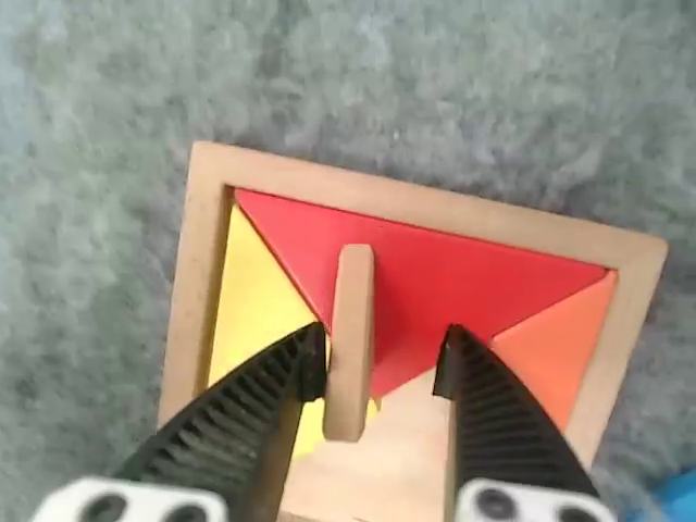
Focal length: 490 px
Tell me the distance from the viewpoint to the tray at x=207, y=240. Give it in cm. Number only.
13

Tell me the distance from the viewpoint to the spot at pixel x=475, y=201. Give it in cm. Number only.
12

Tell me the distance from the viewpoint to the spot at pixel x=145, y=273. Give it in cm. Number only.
15

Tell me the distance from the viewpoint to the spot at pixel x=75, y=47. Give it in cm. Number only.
14

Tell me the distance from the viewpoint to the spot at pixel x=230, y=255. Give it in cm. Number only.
14

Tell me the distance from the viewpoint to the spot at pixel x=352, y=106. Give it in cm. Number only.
13

